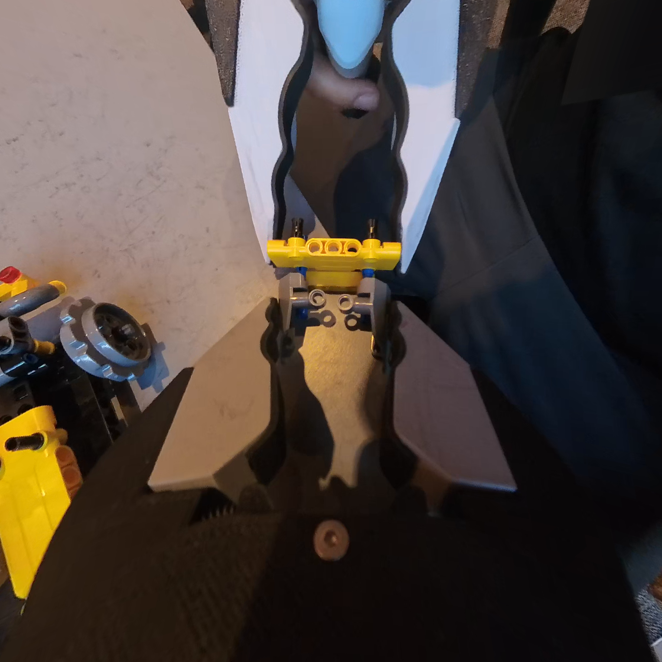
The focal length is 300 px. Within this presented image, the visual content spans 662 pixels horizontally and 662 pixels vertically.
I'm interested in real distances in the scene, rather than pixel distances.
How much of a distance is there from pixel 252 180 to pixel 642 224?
22.8 cm

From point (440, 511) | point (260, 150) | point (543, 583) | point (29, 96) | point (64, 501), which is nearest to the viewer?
point (543, 583)

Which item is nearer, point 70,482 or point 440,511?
point 440,511

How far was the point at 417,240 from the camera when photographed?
0.14 m

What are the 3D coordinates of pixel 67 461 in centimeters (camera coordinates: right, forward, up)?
(-9.5, 10.9, -4.7)

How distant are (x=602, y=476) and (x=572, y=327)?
0.11m

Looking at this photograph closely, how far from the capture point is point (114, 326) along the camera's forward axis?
0.14 meters

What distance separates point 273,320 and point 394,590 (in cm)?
10.0

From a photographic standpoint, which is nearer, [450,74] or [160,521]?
[160,521]

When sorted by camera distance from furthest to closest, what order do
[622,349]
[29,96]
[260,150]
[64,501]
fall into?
1. [622,349]
2. [29,96]
3. [260,150]
4. [64,501]

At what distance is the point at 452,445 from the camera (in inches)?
2.72

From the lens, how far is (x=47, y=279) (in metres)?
0.17

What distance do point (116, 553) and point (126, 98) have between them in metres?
0.25

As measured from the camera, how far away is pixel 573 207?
21.6cm

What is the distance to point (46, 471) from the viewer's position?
0.10 metres

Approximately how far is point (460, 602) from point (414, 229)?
0.406 feet

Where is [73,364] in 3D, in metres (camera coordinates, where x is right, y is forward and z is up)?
(-0.110, 0.129, -0.014)

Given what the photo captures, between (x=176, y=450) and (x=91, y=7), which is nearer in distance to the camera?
(x=176, y=450)

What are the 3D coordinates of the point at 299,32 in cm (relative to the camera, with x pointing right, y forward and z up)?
(-1.2, 11.0, 11.0)

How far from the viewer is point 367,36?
0.426 feet

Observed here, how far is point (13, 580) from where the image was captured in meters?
0.10

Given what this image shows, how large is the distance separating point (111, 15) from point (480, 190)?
0.980 feet

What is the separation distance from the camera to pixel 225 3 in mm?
109
